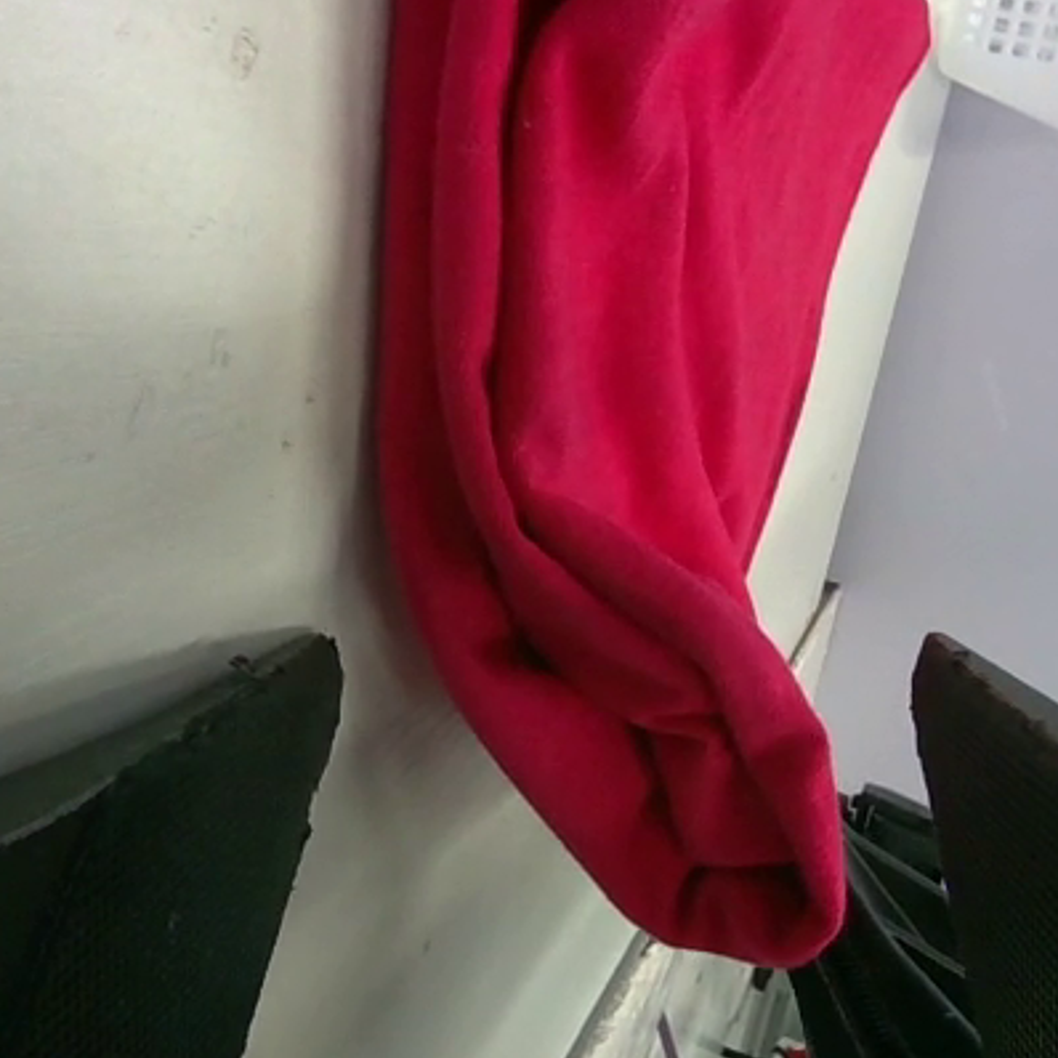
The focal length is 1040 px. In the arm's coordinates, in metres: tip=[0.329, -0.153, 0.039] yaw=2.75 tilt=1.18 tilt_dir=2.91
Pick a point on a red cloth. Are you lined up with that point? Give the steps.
Red cloth: pixel (649, 75)
Going straight down, the gripper lands at: (468, 655)
Gap right in the picture ≈ 0.040 m
Gap up in the picture ≈ 0.074 m
Picture right, in the arm's axes = (cos(yaw), sin(yaw)) = (cos(2.75), sin(2.75)) = (-0.924, 0.382)
Picture up, in the arm's axes = (-sin(yaw), cos(yaw)) = (-0.382, -0.924)
Move = gap right × picture right + gap up × picture up = 0.040 × (-0.924, 0.382) + 0.074 × (-0.382, -0.924) = (-0.065, -0.053) m
Target = tip + move = (0.329, -0.153) + (-0.065, -0.053) = (0.264, -0.206) m
Length of the move = √((-0.065)² + (-0.053)²) = 0.084 m
Lined up (within 0.02 m)? 0.084 ≥ 0.02, so no
